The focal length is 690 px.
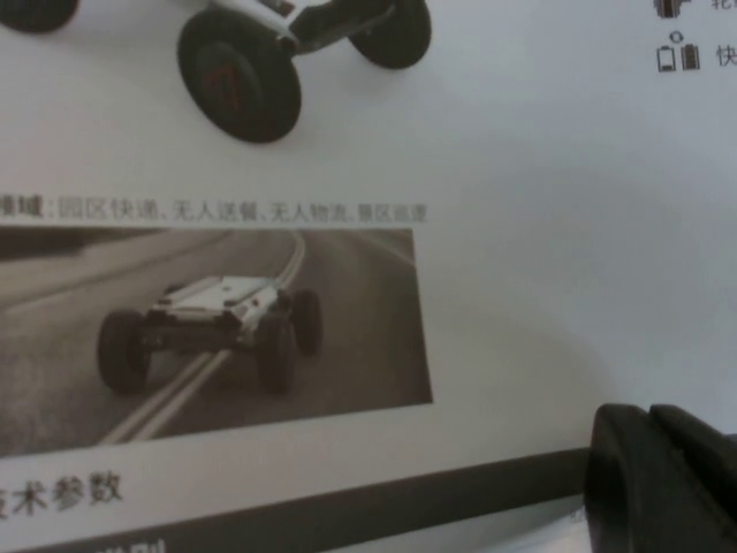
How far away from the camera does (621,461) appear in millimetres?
94

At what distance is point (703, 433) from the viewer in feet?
0.324

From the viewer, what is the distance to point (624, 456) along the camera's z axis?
0.307ft

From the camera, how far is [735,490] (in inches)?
3.29

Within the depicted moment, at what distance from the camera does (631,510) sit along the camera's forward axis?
0.083 m

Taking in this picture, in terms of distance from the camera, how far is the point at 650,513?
0.079 meters

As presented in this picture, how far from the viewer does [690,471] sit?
0.290 ft

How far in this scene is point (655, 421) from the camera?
104mm
